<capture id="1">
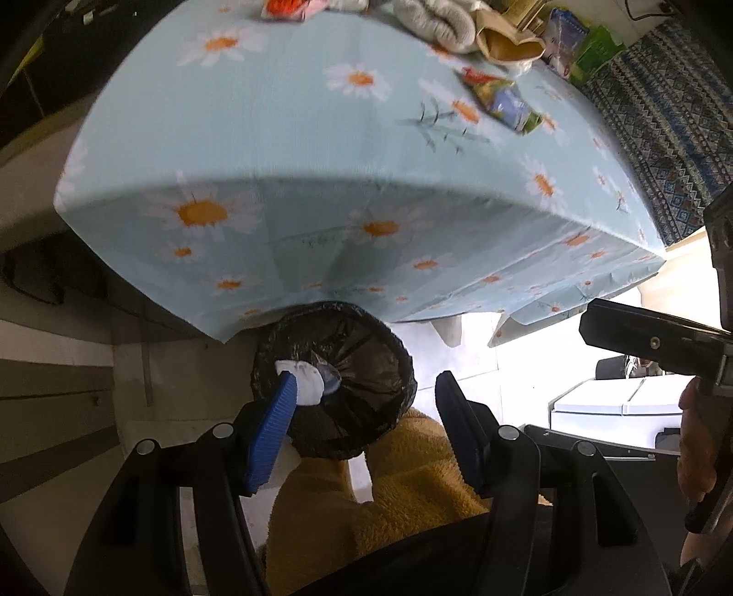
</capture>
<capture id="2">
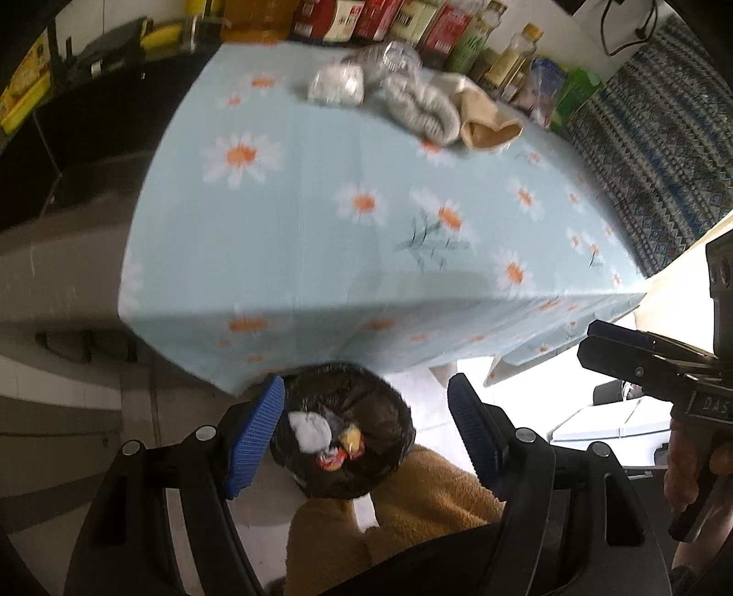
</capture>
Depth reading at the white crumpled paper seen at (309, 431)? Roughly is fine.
482 mm.
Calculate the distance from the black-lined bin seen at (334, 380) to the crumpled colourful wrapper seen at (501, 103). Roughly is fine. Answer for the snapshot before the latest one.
501 mm.
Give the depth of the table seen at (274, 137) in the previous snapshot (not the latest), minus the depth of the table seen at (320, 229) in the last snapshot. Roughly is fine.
-74 mm.
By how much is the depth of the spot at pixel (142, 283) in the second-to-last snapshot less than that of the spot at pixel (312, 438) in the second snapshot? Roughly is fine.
304 mm.
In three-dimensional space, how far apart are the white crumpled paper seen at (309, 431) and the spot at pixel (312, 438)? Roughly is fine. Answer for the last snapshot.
14 mm.
